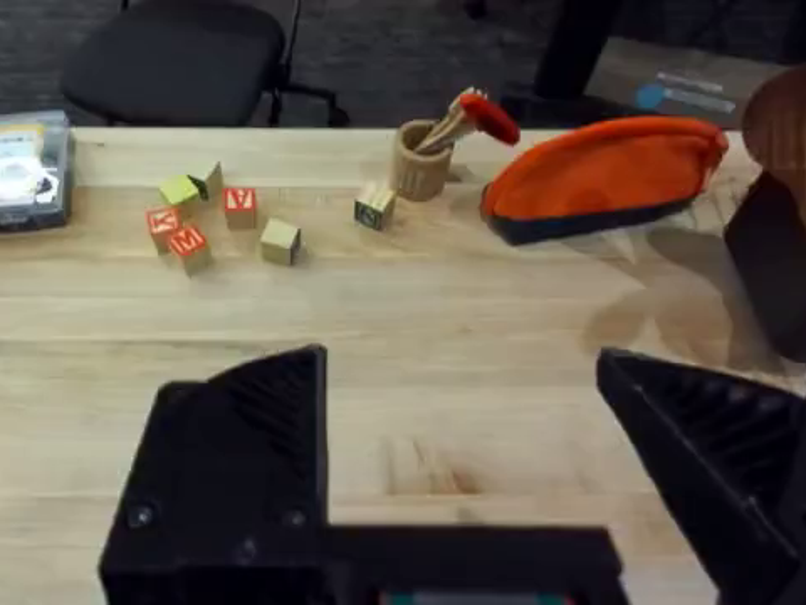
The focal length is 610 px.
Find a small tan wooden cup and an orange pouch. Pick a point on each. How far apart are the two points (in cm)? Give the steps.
Small tan wooden cup: pixel (420, 170), depth: about 59.8 cm
Orange pouch: pixel (613, 175), depth: about 57.9 cm
Gap in the image plane: about 18.0 cm
Depth gap = 59.8 - 57.9 = 1.9 cm
Distance = sqrt(gap in the image plane^2 + depth gap^2) = sqrt(18.0^2 + 1.9^2) = 18.1 cm
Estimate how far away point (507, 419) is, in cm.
51.2
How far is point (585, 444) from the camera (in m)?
0.50
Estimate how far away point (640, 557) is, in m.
0.46
